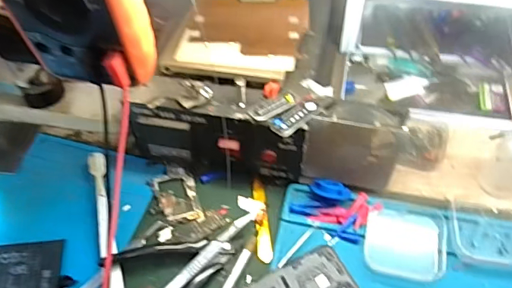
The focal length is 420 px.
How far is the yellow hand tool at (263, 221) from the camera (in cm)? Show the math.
Edge pixels: (259, 178), (265, 263)
True size across the line of sight ≈ 7.9 cm
Size in the image = √((265 − 259)² + (263 − 178)²) = 85 px
Distance = focal length × true size ÷ size in the image = 420 × 7.9 ÷ 85 = 39.0 cm
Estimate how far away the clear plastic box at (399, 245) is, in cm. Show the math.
Edge pixels: (363, 252), (446, 253)
True size across the line of sight ≈ 7.0 cm
Size in the image = √((446 − 363)² + (253 − 252)²) = 83 px
Distance = focal length × true size ÷ size in the image = 420 × 7.0 ÷ 83 = 35.4 cm
